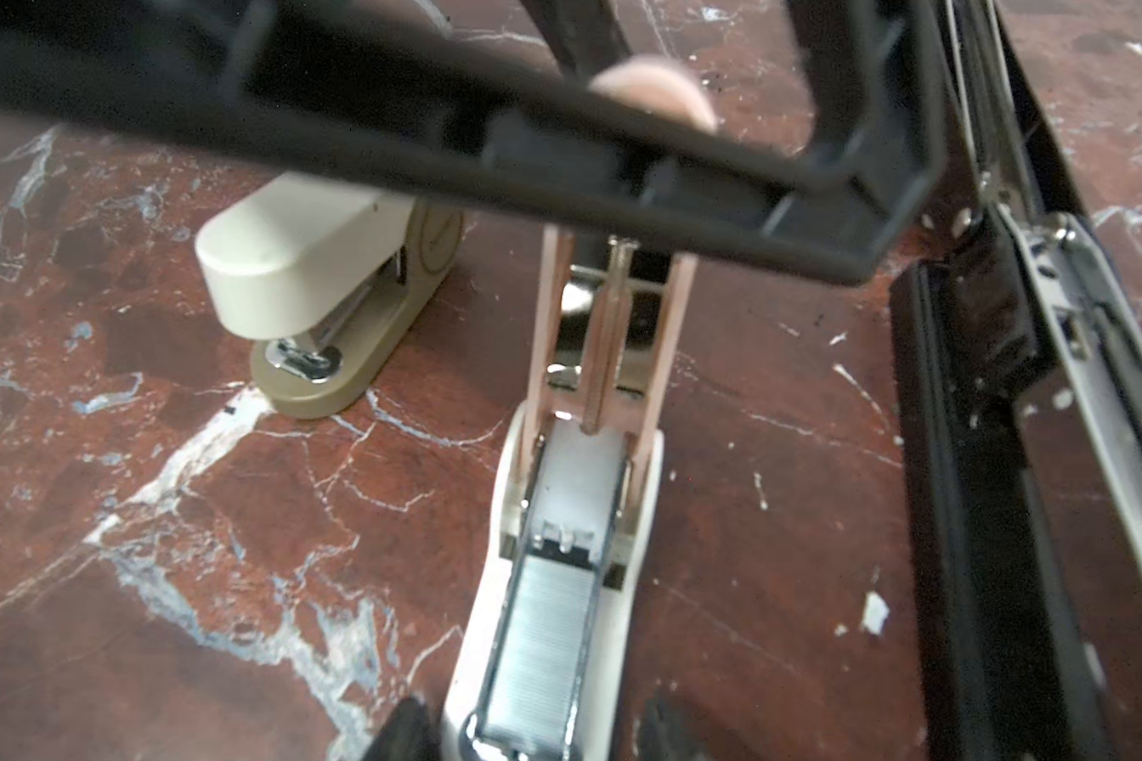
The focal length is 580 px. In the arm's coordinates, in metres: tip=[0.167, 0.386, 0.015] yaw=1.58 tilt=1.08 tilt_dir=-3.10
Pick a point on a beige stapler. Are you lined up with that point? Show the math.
Beige stapler: pixel (299, 258)
Where the gripper would land if it went straight down: (521, 725)
Gap right in the picture: about -0.039 m
Gap up in the picture: about 0.068 m
Picture right, in the arm's axes = (cos(yaw), sin(yaw)) = (cos(1.58), sin(1.58)) = (-0.009, 1.000)
Picture up, in the arm's axes = (-sin(yaw), cos(yaw)) = (-1.000, -0.009)
Move = gap right * picture right + gap up * picture up = -0.039 * (-0.009, 1.000) + 0.068 * (-1.000, -0.009) = (-0.068, -0.040) m
New position = tip + move = (0.167, 0.386) + (-0.068, -0.040) = (0.099, 0.346) m
Length of the move = sqrt((-0.068)^2 + (-0.040)^2) = 0.079 m
Lined up (within 0.02 m)? 0.079 >= 0.02, so no
